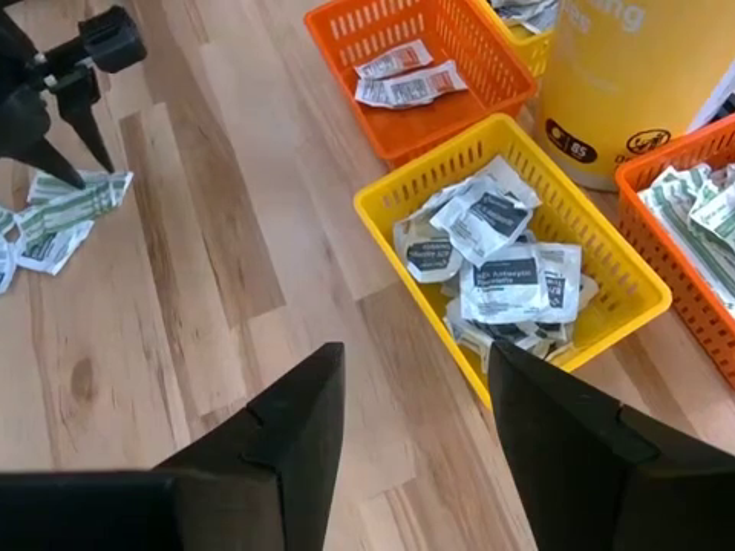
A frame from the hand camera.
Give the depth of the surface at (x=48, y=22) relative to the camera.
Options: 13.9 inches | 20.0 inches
20.0 inches
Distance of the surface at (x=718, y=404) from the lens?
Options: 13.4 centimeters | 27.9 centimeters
27.9 centimeters
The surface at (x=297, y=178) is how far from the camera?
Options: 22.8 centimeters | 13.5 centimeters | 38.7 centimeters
38.7 centimeters
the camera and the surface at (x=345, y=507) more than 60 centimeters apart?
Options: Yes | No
No
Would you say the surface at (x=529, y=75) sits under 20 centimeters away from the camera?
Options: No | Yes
No
